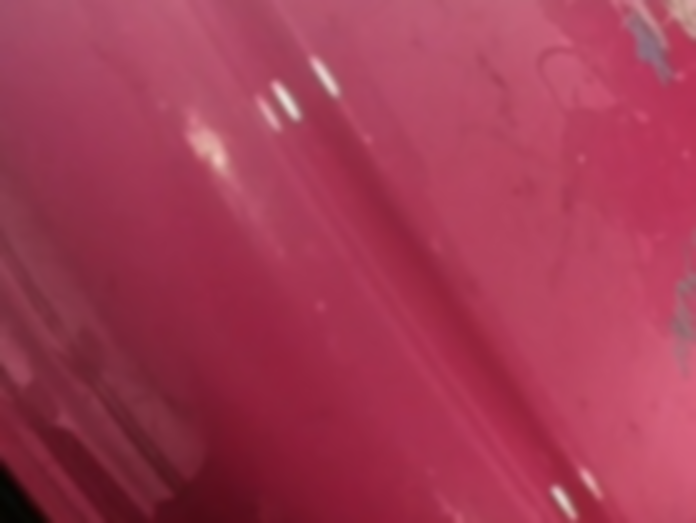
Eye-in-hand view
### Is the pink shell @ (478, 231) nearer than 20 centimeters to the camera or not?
yes

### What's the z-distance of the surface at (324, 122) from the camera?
about 9.2 centimeters

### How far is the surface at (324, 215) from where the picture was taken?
about 8.8 centimeters

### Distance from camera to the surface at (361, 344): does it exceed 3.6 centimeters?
yes

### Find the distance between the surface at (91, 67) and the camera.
about 8.7 centimeters

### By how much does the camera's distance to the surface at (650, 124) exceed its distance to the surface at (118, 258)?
about 5.5 centimeters

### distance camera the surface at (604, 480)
about 9.8 centimeters

